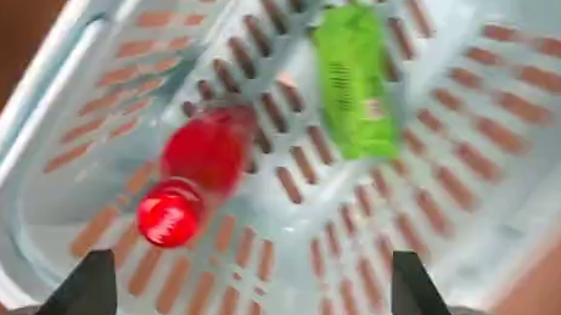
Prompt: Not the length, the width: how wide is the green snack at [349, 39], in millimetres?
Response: Best guess: 45 mm.

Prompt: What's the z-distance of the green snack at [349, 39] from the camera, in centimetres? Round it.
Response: 33 cm, roughly.

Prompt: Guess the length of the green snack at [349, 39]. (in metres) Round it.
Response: I make the green snack at [349, 39] about 0.11 m.

